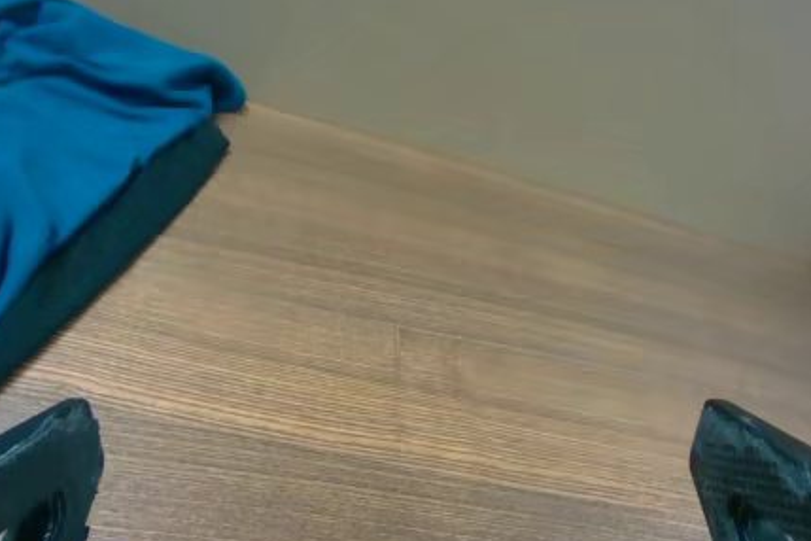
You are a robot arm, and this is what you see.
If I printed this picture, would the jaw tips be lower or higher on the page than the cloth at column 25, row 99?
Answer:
lower
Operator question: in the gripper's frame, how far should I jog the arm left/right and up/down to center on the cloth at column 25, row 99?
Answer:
10.2 in left / 1.6 in down
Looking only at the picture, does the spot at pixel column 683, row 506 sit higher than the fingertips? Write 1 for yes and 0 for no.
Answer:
0
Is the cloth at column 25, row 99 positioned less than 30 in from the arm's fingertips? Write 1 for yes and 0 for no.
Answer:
1
